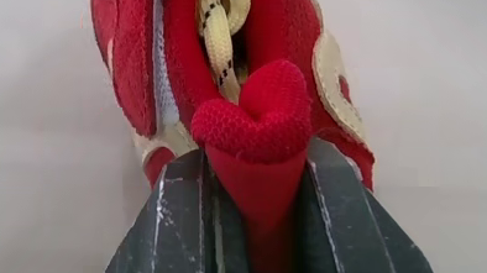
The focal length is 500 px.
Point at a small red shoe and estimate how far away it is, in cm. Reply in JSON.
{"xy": [224, 64], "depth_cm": 9.4}
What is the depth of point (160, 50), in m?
0.099
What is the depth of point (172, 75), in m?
0.094
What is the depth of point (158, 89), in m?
0.101
